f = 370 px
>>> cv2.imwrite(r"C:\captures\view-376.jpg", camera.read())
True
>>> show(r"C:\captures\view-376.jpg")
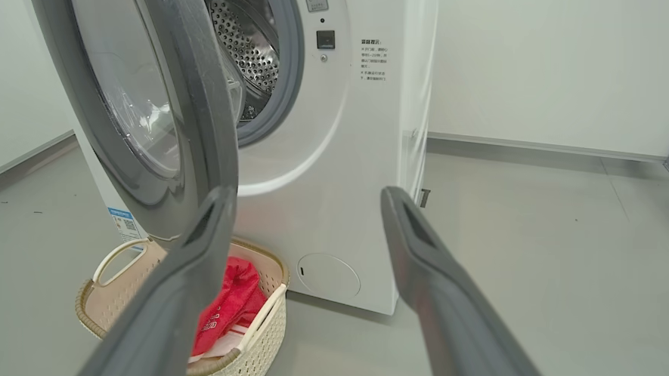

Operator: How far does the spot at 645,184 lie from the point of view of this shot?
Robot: 34.0 inches.
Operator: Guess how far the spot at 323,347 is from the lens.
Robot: 21.2 inches.
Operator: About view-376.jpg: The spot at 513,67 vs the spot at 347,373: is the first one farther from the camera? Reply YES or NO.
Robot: YES.
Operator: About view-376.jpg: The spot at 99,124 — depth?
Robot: 19.6 inches.
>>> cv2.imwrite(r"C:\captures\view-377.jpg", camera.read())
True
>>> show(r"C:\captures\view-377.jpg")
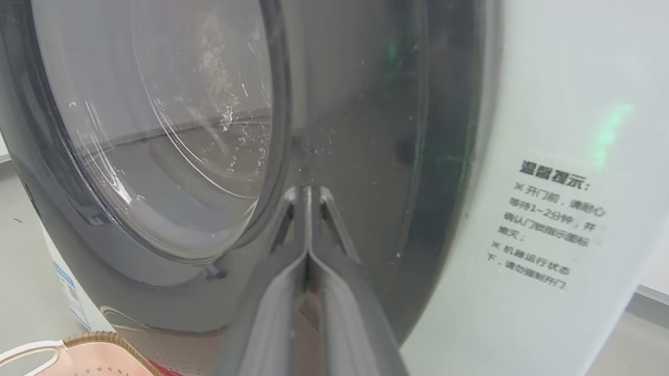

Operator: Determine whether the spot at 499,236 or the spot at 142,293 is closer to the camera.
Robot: The spot at 499,236.
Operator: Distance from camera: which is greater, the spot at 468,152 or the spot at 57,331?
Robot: The spot at 57,331.
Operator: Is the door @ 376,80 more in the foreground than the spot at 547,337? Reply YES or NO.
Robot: YES.
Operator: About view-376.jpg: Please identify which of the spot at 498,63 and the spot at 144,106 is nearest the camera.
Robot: The spot at 144,106.
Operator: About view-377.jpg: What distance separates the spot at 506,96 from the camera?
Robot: 4.6 inches.
